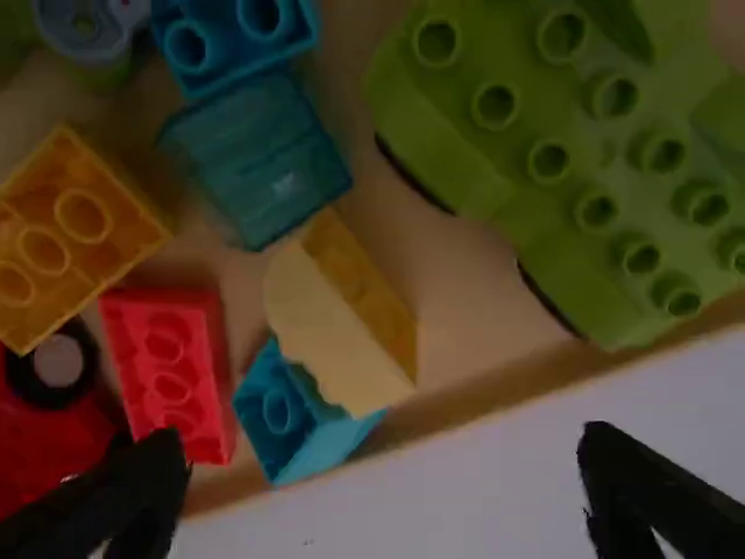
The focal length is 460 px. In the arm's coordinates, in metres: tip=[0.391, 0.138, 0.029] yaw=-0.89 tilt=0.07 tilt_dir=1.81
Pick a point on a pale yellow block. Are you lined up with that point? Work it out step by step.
Pale yellow block: at (340, 323)
Spot straight below the gripper: (389, 391)
Error right in the image ≈ -0.011 m
Error up in the image ≈ 0.019 m
Image right, in the arm's axes = (cos(yaw), sin(yaw)) = (cos(-0.89), sin(-0.89)) = (0.629, -0.777)
Image up, in the arm's axes = (-sin(yaw), cos(yaw)) = (0.777, 0.629)
Move = error right × image right + error up × image up = -0.011 × (0.629, -0.777) + 0.019 × (0.777, 0.629) = (0.008, 0.020) m
New position = tip + move = (0.391, 0.138) + (0.008, 0.020) = (0.399, 0.158) m
Length of the move = √(0.008² + 0.020²) = 0.022 m
Lined up (within 0.02 m)? 0.022 ≥ 0.02, so no
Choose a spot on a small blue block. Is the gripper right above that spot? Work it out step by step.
Small blue block: at (300, 436)
Spot straight below the gripper: (389, 391)
Error right in the image ≈ -0.026 m
Error up in the image ≈ -0.025 m
Image right, in the arm's axes = (cos(yaw), sin(yaw)) = (cos(-0.89), sin(-0.89)) = (0.629, -0.777)
Image up, in the arm's axes = (-sin(yaw), cos(yaw)) = (0.777, 0.629)
Move = error right × image right + error up × image up = -0.026 × (0.629, -0.777) + (-0.025) × (0.777, 0.629) = (-0.036, 0.004) m
New position = tip + move = (0.391, 0.138) + (-0.036, 0.004) = (0.355, 0.142) m
Length of the move = √((-0.036)² + 0.004²) = 0.036 m
Lined up (within 0.02 m)? 0.036 ≥ 0.02, so no
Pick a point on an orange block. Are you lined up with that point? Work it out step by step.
Orange block: at (78, 227)
Spot straight below the gripper: (389, 391)
Error right in the image ≈ -0.076 m
Error up in the image ≈ 0.038 m
Image right, in the arm's axes = (cos(yaw), sin(yaw)) = (cos(-0.89), sin(-0.89)) = (0.629, -0.777)
Image up, in the arm's axes = (-sin(yaw), cos(yaw)) = (0.777, 0.629)
Move = error right × image right + error up × image up = -0.076 × (0.629, -0.777) + 0.038 × (0.777, 0.629) = (-0.018, 0.083) m
New position = tip + move = (0.391, 0.138) + (-0.018, 0.083) = (0.373, 0.221) m
Length of the move = √((-0.018)² + 0.083²) = 0.085 m
Lined up (within 0.02 m)? 0.085 ≥ 0.02, so no
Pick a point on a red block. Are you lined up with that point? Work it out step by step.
Red block: at (164, 332)
Spot straight below the gripper: (389, 391)
Error right in the image ≈ -0.067 m
Error up in the image ≈ 0.004 m
Image right, in the arm's axes = (cos(yaw), sin(yaw)) = (cos(-0.89), sin(-0.89)) = (0.629, -0.777)
Image up, in the arm's axes = (-sin(yaw), cos(yaw)) = (0.777, 0.629)
Move = error right × image right + error up × image up = -0.067 × (0.629, -0.777) + 0.004 × (0.777, 0.629) = (-0.039, 0.055) m
New position = tip + move = (0.391, 0.138) + (-0.039, 0.055) = (0.352, 0.193) m
Length of the move = √((-0.039)² + 0.055²) = 0.067 m
Lined up (within 0.02 m)? 0.067 ≥ 0.02, so no
